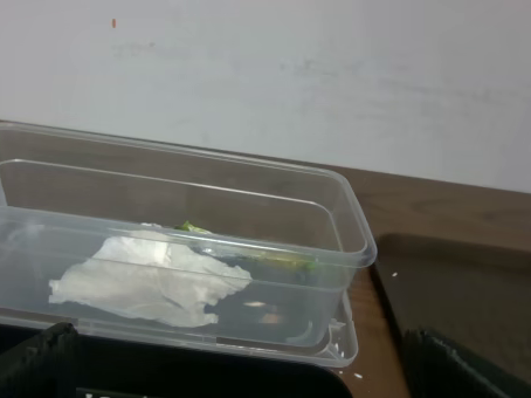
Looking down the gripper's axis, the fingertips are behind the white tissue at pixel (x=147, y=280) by 14.6 centimetres.
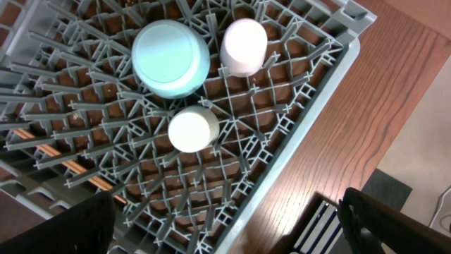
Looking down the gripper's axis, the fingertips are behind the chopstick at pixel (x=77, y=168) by 27.0 centimetres.
